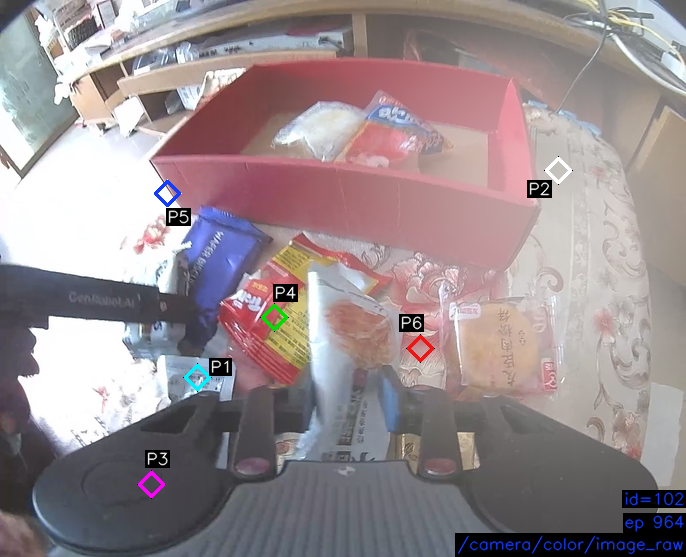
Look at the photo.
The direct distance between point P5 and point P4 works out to 0.218 metres.
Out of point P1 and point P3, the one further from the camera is point P1.
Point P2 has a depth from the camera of 0.242 metres.
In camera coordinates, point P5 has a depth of 0.286 metres.
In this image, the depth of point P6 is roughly 0.189 metres.
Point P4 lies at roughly 0.180 metres from the camera.
